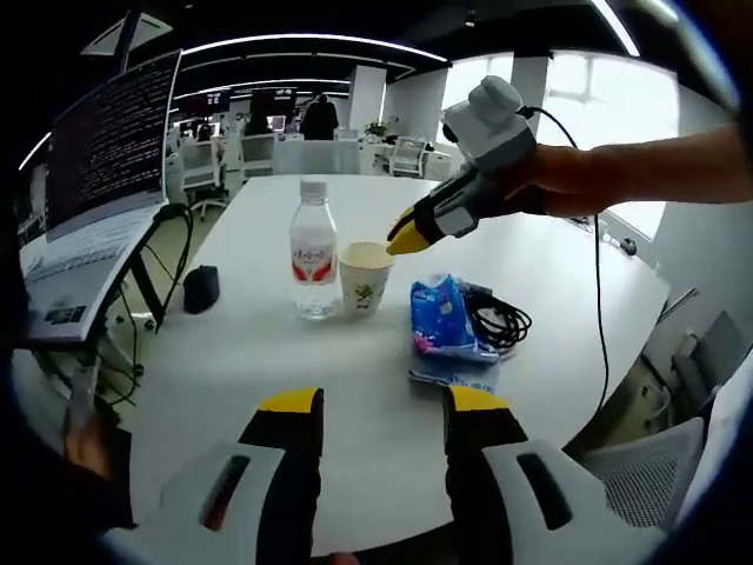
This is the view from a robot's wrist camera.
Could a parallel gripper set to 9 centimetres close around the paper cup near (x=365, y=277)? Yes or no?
Yes
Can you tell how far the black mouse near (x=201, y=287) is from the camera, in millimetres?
286 millimetres
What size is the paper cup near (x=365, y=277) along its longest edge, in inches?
3.9 inches
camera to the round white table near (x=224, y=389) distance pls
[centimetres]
20.4 centimetres
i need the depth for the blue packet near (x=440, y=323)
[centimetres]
30.7 centimetres
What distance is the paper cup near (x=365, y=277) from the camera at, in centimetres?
29.0 centimetres
